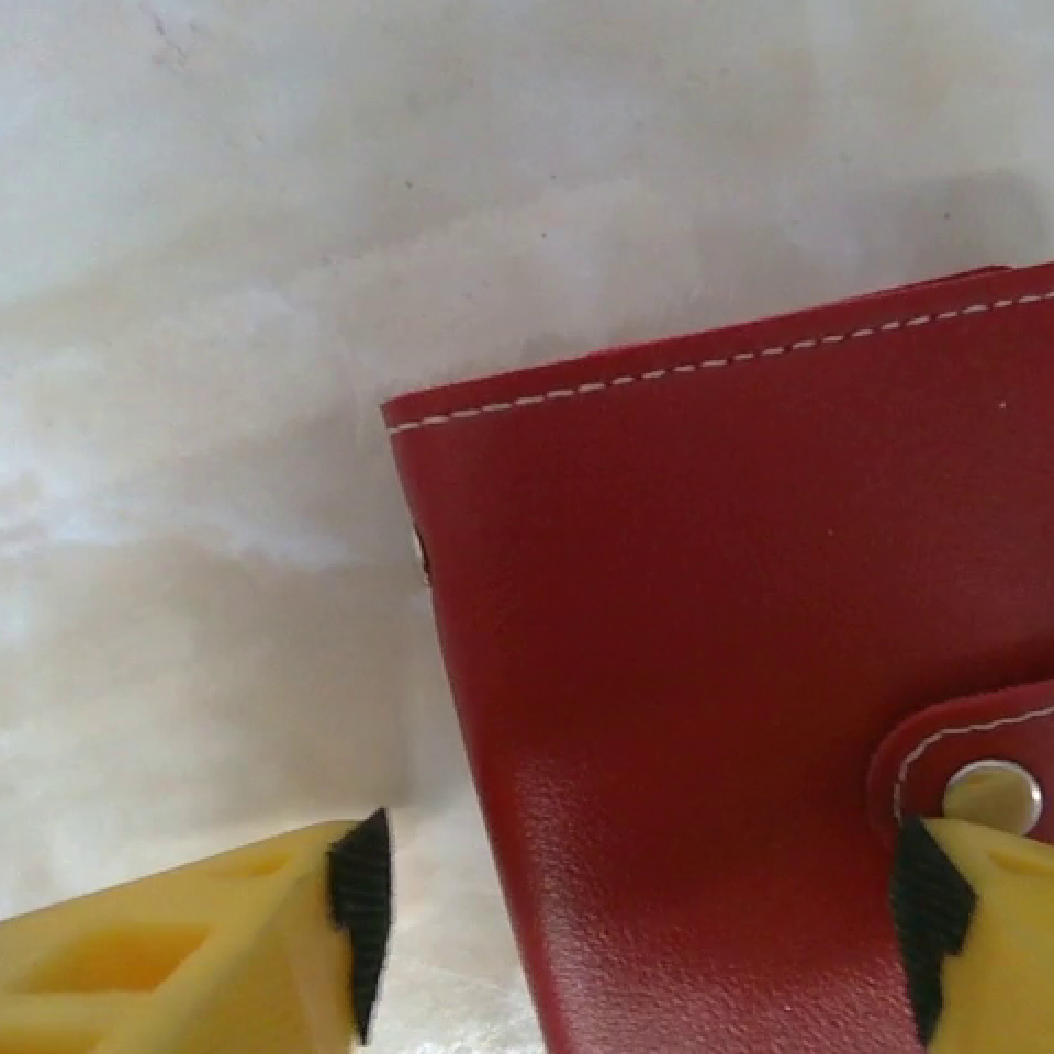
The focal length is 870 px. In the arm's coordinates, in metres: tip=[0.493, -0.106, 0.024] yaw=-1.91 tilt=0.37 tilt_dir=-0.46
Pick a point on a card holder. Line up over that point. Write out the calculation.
Card holder: pixel (787, 662)
Where the gripper would land: (640, 862)
Gap right in the picture ≈ 0.014 m
Gap up in the picture ≈ 0.022 m
Picture right, in the arm's axes = (cos(yaw), sin(yaw)) = (cos(-1.91), sin(-1.91)) = (-0.333, -0.943)
Picture up, in the arm's axes = (-sin(yaw), cos(yaw)) = (0.943, -0.333)
Move = gap right × picture right + gap up × picture up = 0.014 × (-0.333, -0.943) + 0.022 × (0.943, -0.333) = (0.016, -0.021) m
Goal = tip + move = (0.493, -0.106) + (0.016, -0.021) = (0.509, -0.127) m
Distance to move = √(0.016² + (-0.021)²) = 0.026 m
Lined up before the move (within 0.02 m)? 0.026 ≥ 0.02, so no
